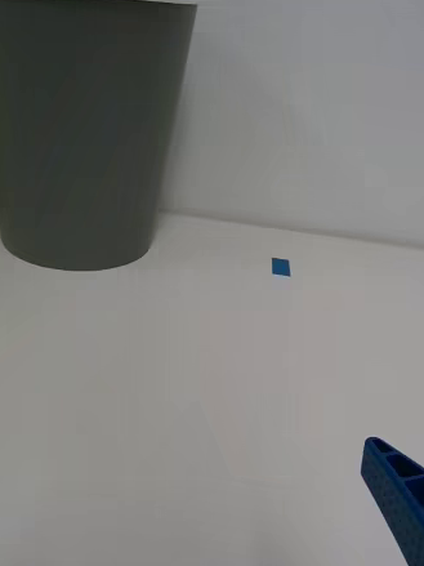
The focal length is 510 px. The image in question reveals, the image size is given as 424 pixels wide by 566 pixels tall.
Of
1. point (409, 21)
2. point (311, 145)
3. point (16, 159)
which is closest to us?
point (16, 159)

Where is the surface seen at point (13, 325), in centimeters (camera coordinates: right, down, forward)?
(-15.8, 3.4, 39.1)

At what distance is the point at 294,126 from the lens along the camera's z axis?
1.841 feet

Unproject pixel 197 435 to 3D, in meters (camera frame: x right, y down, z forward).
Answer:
(-0.009, 0.097, 0.319)

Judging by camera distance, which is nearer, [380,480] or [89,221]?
[380,480]

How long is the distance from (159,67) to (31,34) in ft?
0.310

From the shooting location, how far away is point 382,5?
49.4cm

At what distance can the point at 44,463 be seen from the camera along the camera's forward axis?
0.926 feet

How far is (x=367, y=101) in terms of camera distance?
21.24 inches

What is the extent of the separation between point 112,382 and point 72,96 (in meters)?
0.216

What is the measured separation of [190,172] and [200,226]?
6.4 cm

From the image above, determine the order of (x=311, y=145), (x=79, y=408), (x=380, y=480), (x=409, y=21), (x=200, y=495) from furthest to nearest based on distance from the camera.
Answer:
(x=311, y=145) → (x=409, y=21) → (x=79, y=408) → (x=200, y=495) → (x=380, y=480)

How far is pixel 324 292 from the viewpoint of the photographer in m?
0.500

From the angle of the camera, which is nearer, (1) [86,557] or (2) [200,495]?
(1) [86,557]

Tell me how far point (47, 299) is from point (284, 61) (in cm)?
33.3

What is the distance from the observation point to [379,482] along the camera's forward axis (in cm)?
14.2

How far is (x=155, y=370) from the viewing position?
0.366 metres

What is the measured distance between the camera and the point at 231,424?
33.0 centimetres

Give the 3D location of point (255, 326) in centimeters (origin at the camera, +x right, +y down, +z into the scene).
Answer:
(3.7, 3.7, 43.2)

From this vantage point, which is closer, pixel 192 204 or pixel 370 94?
pixel 370 94

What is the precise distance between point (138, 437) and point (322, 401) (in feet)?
0.443

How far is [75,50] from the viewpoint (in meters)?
0.362

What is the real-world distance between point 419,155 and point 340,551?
438 mm
